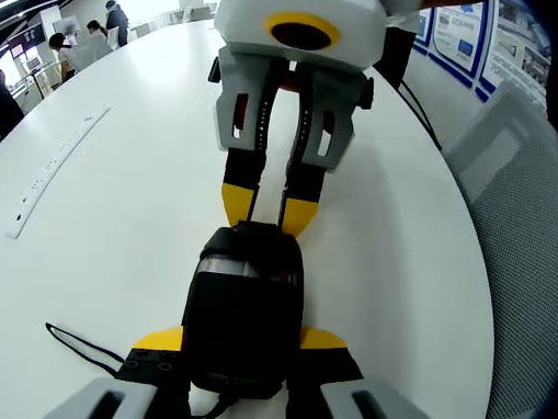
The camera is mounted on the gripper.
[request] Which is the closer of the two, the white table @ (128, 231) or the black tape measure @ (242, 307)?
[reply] the black tape measure
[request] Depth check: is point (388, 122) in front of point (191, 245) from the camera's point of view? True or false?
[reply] false
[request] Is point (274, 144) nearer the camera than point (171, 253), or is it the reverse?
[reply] point (171, 253)
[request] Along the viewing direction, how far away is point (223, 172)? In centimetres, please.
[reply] 22.2cm
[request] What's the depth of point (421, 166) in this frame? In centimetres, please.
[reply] 26.1cm
